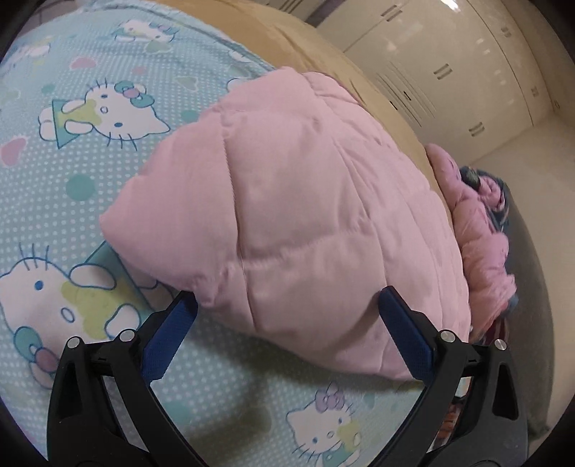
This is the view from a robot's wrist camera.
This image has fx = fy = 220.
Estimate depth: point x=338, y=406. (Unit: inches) Around 5.9 inches.
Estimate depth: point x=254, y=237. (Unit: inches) Around 3.8 inches.
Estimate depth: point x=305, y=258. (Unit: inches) Around 4.2 inches.
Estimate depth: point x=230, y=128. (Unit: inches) Around 3.9 inches.
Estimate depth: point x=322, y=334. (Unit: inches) Around 4.3 inches.
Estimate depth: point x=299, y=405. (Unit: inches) Around 5.2 inches.
